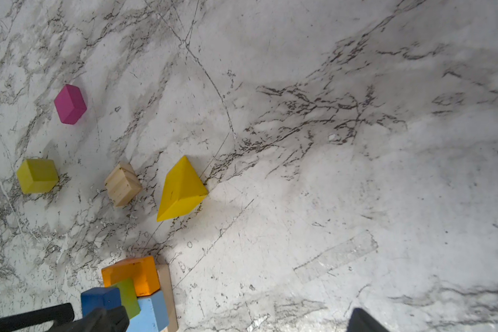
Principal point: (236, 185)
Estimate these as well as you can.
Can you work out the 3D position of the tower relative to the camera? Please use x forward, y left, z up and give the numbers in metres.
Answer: (0.212, 0.072, -0.094)
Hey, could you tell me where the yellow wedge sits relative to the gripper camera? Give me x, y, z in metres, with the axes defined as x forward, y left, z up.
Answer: (0.185, 0.036, -0.006)
